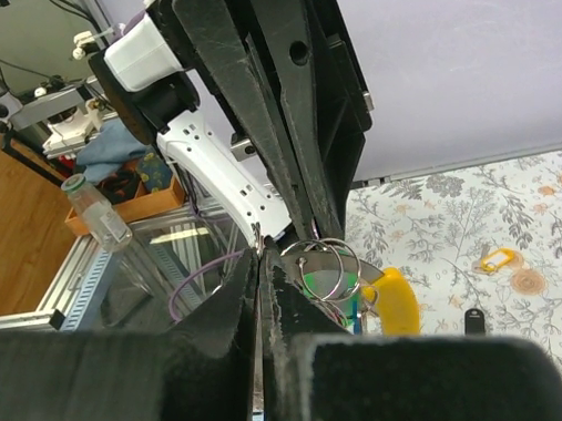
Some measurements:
Q: Calculate the distance from the surface at <417, 297> to the surface at <452, 384>. (Unit: centimeters)
A: approximately 59.0 cm
Q: What depth does the camera see the surface at <100, 327> at, in centimeters?
A: approximately 76.6 cm
Q: Which has the larger distance to the camera, the surface at <50, 108> or the surface at <417, 297>?
A: the surface at <50, 108>
Q: How far off is the surface at <100, 327> from the surface at <50, 108>, in centimeters?
A: approximately 40.3 cm
Q: Looking at this photo, what's the depth of the surface at <501, 134>, in centimeters?
A: approximately 77.1 cm
